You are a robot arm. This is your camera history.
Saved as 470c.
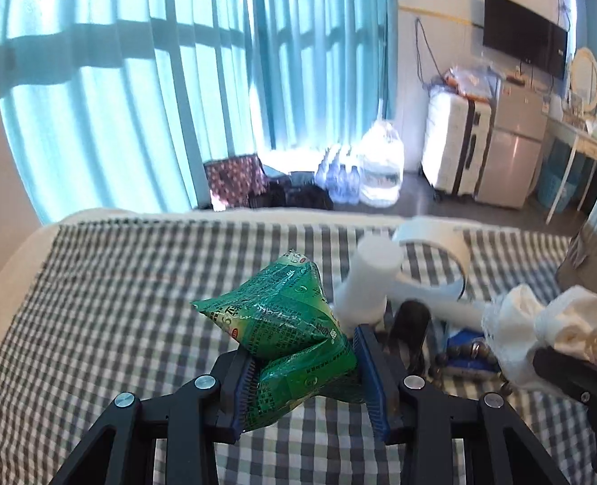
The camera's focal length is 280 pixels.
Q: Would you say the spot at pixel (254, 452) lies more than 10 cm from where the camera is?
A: yes
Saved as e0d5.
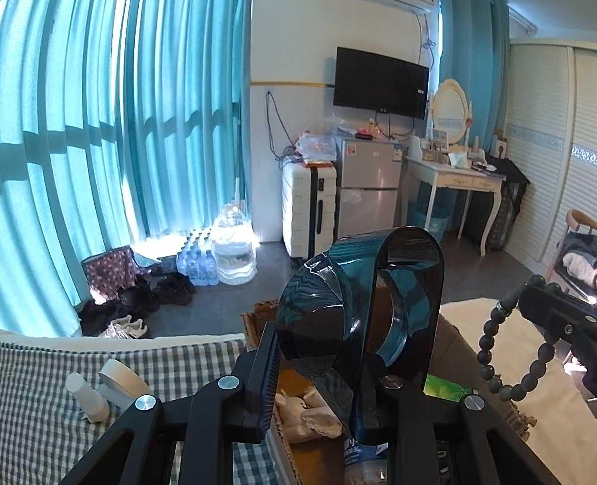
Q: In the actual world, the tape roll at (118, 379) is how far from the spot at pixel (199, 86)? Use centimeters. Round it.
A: 184
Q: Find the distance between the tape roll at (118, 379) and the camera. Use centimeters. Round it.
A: 28
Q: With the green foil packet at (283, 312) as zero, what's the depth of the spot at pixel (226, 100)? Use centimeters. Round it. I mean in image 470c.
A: 128
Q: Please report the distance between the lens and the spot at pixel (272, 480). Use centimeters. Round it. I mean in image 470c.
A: 14
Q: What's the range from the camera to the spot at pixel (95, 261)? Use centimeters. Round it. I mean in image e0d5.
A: 129
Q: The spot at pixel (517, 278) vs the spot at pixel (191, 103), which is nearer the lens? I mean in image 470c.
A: spot at pixel (517, 278)
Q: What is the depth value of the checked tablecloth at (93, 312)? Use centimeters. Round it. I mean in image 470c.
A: 25
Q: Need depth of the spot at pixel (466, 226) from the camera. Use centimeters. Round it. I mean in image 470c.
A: 31
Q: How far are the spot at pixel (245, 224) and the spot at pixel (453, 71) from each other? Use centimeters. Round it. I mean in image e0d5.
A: 195
